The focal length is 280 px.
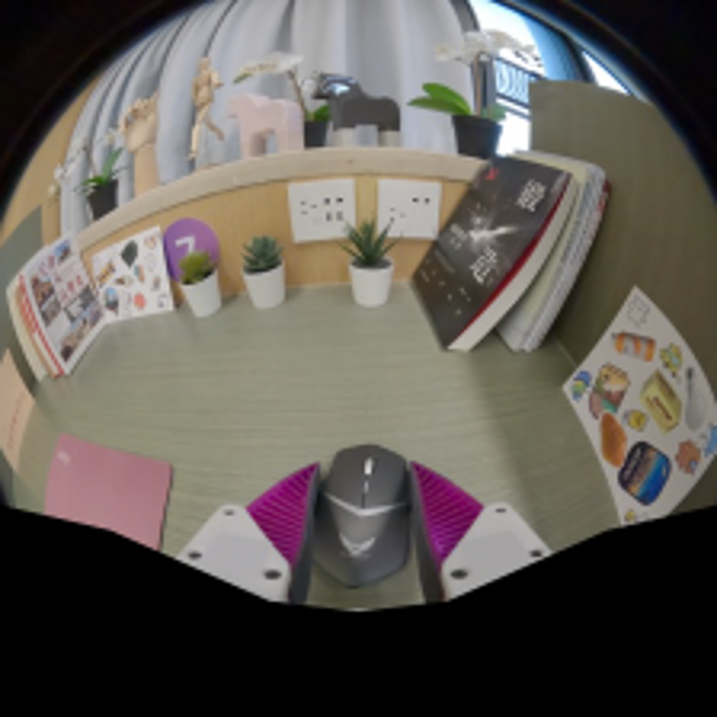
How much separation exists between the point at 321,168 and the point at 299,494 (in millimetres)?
369

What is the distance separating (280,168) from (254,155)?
124 mm

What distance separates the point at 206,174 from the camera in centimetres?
28.7

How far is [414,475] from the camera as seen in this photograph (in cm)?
14.0

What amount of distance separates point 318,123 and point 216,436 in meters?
0.600

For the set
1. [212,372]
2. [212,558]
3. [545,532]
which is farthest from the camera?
[212,372]

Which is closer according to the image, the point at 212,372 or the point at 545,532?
the point at 545,532

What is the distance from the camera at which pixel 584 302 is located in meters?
0.256

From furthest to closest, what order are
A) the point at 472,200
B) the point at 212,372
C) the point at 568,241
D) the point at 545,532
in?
1. the point at 472,200
2. the point at 212,372
3. the point at 568,241
4. the point at 545,532

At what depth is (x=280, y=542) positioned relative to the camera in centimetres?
7.9

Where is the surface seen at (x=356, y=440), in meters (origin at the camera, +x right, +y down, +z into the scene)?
(-0.002, 0.068, 0.225)

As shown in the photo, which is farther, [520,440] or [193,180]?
[193,180]

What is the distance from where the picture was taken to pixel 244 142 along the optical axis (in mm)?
330

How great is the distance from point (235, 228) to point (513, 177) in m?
0.381

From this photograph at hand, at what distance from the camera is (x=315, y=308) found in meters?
0.377

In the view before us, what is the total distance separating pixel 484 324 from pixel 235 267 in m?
0.361

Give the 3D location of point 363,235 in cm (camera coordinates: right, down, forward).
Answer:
(0.5, -15.7, 33.6)

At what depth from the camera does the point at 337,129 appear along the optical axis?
329mm

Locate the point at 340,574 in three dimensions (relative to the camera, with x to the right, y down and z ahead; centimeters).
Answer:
(-1.0, 11.7, 11.7)

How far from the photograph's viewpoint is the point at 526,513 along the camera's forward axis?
161 millimetres

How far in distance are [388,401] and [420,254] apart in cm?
25.7

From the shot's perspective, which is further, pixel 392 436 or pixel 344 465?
pixel 392 436

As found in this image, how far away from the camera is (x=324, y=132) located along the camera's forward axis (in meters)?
0.450
